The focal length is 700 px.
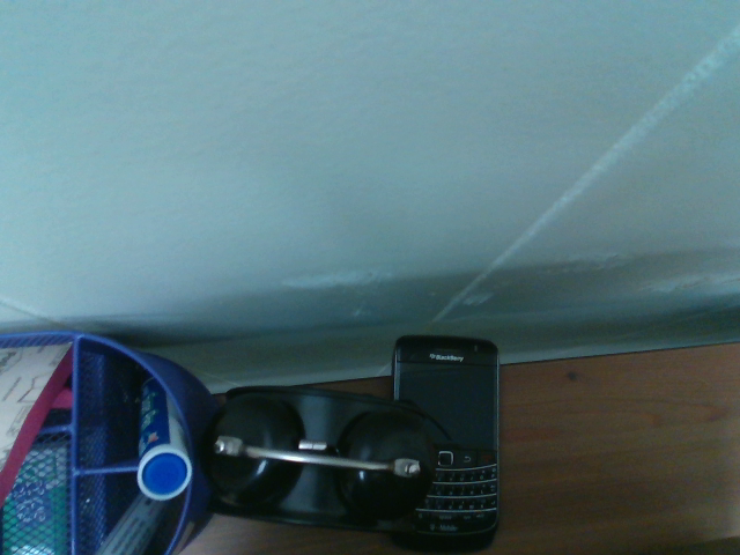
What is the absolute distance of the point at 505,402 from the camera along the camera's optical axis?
396mm

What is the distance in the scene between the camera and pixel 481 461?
1.239 feet

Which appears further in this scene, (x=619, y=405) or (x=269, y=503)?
(x=619, y=405)

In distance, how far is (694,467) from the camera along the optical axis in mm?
397

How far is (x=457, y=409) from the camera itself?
38.1 cm

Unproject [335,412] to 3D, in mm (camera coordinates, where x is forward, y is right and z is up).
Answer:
(299, -15, -60)

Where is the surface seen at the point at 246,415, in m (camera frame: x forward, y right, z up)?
(0.283, -0.050, -0.058)

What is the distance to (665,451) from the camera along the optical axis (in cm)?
39.7

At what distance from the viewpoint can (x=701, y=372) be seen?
0.408m

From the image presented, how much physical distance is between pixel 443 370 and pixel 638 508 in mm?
132

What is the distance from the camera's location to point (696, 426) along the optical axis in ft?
1.317

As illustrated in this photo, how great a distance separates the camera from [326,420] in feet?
0.976

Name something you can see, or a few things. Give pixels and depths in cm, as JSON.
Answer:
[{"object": "phone", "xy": [445, 434], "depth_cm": 37.9}]

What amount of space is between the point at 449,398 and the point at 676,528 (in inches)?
5.72

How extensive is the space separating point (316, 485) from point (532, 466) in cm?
15.0

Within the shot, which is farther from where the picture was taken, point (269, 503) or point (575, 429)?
point (575, 429)

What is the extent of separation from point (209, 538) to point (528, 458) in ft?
0.578
